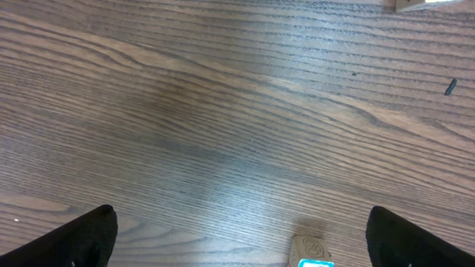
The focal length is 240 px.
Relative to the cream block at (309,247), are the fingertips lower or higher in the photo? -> higher
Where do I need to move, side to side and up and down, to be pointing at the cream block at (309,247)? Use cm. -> 6.7 centimetres right and 12.1 centimetres down
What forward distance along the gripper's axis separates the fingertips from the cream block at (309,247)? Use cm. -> 8.4 centimetres
